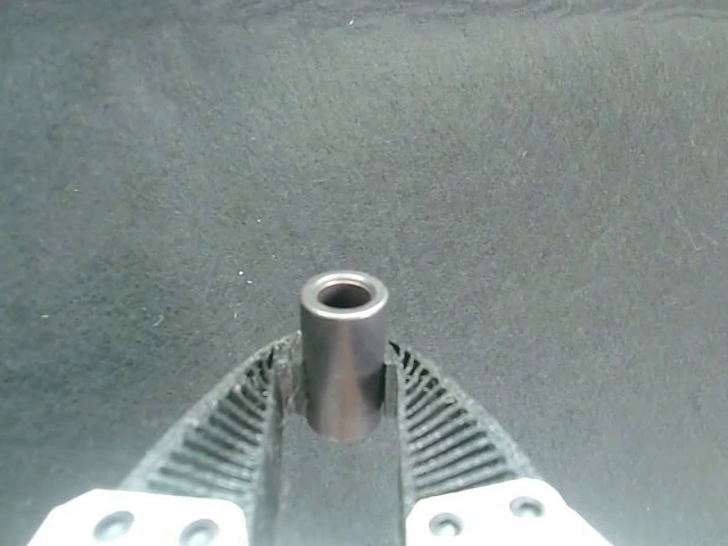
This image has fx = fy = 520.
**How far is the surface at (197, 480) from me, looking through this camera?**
85 mm

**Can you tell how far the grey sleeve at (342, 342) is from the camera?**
111 mm

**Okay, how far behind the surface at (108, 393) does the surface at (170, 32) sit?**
34 mm

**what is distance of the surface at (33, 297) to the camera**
146 mm

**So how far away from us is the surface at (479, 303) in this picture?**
202 mm

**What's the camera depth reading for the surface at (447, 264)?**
201 mm

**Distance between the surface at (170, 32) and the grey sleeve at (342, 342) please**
137 mm

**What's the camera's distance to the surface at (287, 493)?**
160 mm

